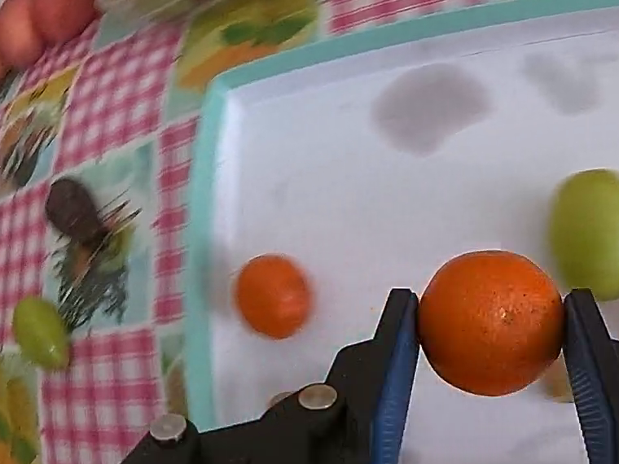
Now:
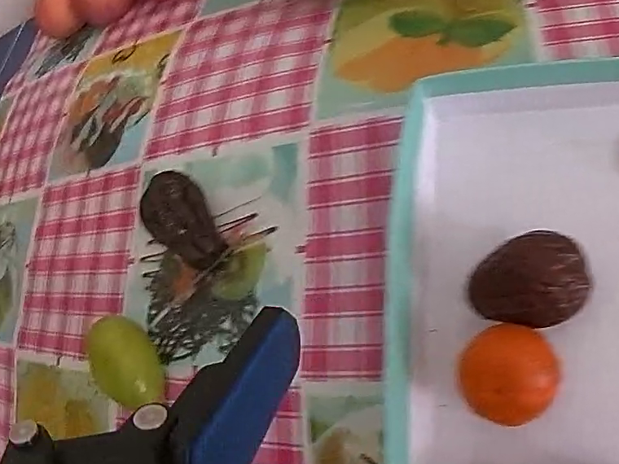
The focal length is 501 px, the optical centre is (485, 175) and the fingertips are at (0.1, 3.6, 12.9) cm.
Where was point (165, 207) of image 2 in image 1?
[61, 205]
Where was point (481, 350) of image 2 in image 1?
[246, 280]
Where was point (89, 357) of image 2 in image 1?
[19, 339]
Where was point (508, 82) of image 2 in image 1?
[286, 66]
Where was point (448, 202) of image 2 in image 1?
[247, 171]
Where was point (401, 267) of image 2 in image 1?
[199, 229]
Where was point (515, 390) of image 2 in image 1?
[272, 307]
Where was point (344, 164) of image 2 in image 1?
[182, 153]
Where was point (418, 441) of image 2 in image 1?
[220, 363]
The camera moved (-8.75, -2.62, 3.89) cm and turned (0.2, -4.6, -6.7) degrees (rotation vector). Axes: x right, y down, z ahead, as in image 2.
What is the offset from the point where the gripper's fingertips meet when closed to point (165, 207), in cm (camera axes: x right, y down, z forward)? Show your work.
In image 1: (61, 205)
Lens distortion: too large to triangulate
Depth ≈ 20.8 cm
Right of the camera ≈ -15.6 cm
Down from the camera ≈ 1.6 cm
From the fingertips = (right, down, depth) - fingertips = (-15.6, 1.6, 20.8) - (0.1, 3.6, 12.9) = (-15.7, -2.0, 7.9) cm
Between the fingers? no
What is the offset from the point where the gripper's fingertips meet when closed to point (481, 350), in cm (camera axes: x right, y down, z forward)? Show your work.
In image 1: (246, 280)
Lens distortion: too large to triangulate
Depth ≈ 15.8 cm
Right of the camera ≈ -0.1 cm
Down from the camera ≈ 5.8 cm
From the fingertips = (right, down, depth) - fingertips = (-0.1, 5.8, 15.8) - (0.1, 3.6, 12.9) = (-0.2, 2.2, 2.9) cm
Between the fingers? no
